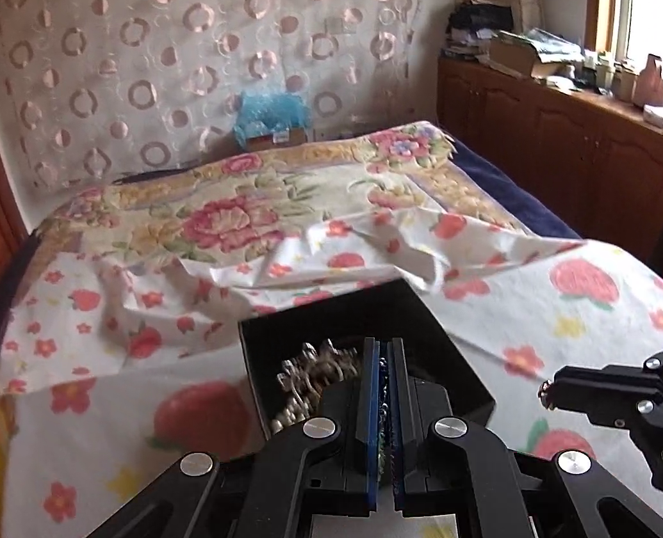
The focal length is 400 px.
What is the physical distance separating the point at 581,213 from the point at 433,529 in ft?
5.073

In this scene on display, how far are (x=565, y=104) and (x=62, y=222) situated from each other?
185.0 centimetres

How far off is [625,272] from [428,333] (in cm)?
27.8

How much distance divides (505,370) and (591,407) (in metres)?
0.146

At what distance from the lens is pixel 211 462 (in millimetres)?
69

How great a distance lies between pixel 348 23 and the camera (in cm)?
172.5

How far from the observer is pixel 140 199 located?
115.9 centimetres

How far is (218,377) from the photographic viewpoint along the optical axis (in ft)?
0.987

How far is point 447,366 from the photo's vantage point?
9.70 inches

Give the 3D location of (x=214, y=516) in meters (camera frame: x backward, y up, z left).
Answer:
(-0.059, -0.045, 0.023)

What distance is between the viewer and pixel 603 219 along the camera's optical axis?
4.106ft

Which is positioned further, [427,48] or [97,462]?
[427,48]

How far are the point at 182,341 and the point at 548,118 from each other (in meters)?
1.560

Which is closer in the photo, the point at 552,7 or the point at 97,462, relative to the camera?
the point at 97,462

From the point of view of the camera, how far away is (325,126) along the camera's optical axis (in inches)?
79.64

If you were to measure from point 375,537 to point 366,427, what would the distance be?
170 millimetres

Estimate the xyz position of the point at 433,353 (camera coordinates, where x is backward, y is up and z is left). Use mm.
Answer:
(-261, -59, -70)

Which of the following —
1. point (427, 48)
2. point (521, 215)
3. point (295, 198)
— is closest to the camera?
point (521, 215)

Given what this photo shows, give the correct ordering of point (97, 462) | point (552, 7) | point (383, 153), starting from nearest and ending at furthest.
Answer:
point (97, 462) < point (383, 153) < point (552, 7)

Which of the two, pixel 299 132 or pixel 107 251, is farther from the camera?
pixel 299 132

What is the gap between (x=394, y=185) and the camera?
3.713 feet

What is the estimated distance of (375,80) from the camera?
1.932m

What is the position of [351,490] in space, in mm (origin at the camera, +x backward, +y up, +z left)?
(-68, -43, -3)
